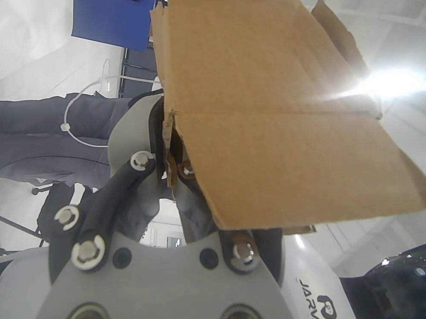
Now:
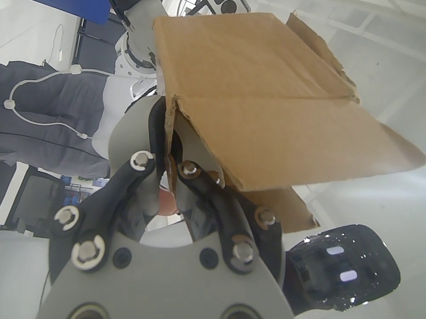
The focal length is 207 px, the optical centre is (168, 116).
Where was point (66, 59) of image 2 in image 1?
[114, 89]
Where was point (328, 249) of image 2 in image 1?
[413, 271]
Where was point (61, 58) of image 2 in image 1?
[109, 88]
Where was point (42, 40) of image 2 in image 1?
[92, 74]
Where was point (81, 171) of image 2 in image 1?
hidden
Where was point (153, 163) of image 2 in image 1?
on the gripper
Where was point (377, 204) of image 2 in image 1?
out of view
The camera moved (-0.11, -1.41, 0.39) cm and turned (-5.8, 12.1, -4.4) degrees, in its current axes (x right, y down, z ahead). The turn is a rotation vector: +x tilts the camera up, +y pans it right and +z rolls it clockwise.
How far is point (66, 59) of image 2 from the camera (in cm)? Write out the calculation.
Match in image 1: (114, 89)
Lens distortion: small
Without the rotation = (114, 89) rotated by (5.8, -12.1, 4.4) degrees = (66, 58)
Disparity in y = 58 - 59 = -1 px, too small to triangulate
Depth by eye ≈ 383.7 cm
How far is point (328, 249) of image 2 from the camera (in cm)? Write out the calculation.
Match in image 1: (413, 271)
Lens distortion: too large to triangulate
Depth by eye ≈ 43.2 cm
